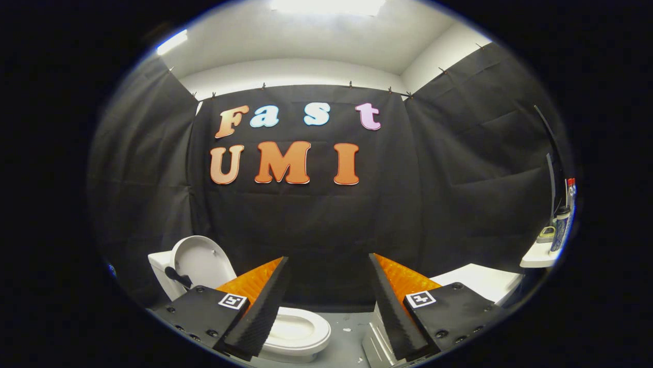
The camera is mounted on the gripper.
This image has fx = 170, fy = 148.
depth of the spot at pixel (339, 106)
Its depth is about 132.8cm.

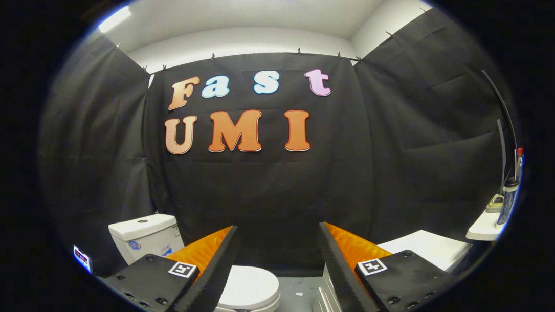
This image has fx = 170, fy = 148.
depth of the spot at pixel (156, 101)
Its depth is about 133.1cm.

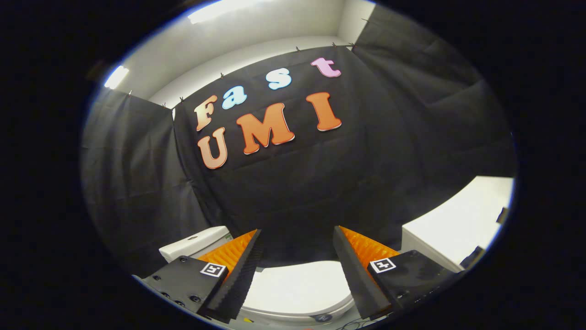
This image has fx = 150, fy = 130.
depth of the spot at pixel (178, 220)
Its depth is about 92.6cm.

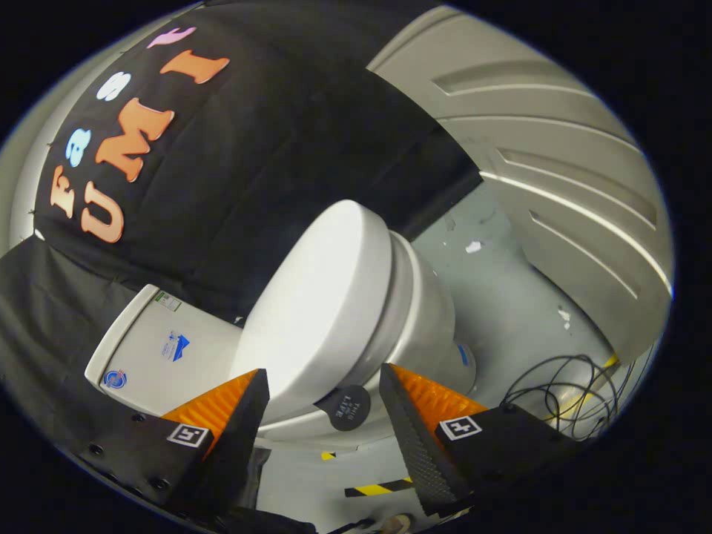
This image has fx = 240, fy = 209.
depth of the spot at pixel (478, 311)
Its depth is about 66.4cm.

